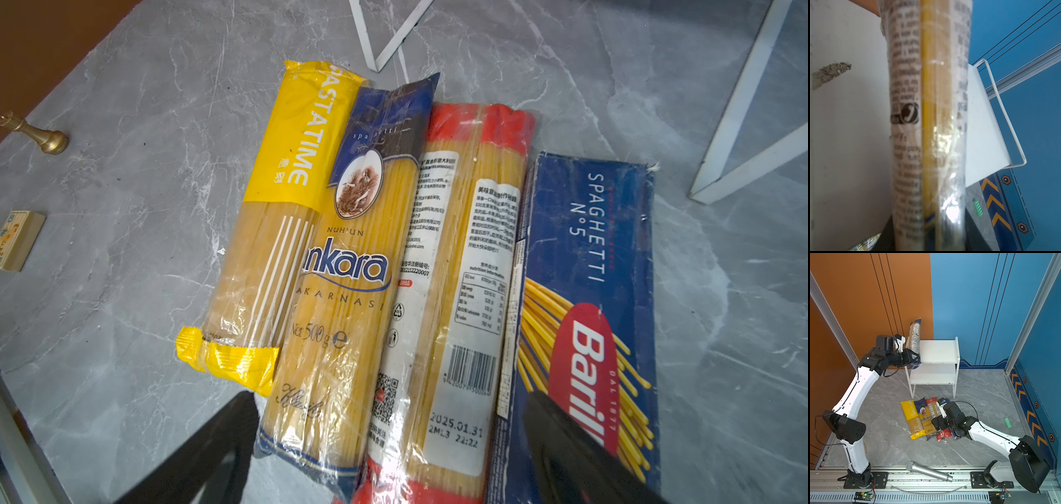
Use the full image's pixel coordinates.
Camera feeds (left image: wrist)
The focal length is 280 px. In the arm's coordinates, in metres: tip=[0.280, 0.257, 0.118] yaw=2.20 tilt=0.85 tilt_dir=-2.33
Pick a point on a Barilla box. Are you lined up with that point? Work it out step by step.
Barilla box: pixel (586, 261)
Where the gripper would land, going straight down: (415, 386)
Gap right in the image ≈ 0.100 m
Gap up in the image ≈ 0.061 m
Image right, in the arm's axes = (cos(yaw), sin(yaw)) = (cos(2.20), sin(2.20)) = (-0.589, 0.808)
Image up, in the arm's axes = (-sin(yaw), cos(yaw)) = (-0.808, -0.589)
Move = gap right × image right + gap up × image up = 0.100 × (-0.589, 0.808) + 0.061 × (-0.808, -0.589) = (-0.108, 0.045) m
New position = tip + move = (0.280, 0.257) + (-0.108, 0.045) = (0.172, 0.302) m
Length of the move = √((-0.108)² + 0.045²) = 0.117 m
Lined up (within 0.02 m)? 0.117 ≥ 0.02, so no
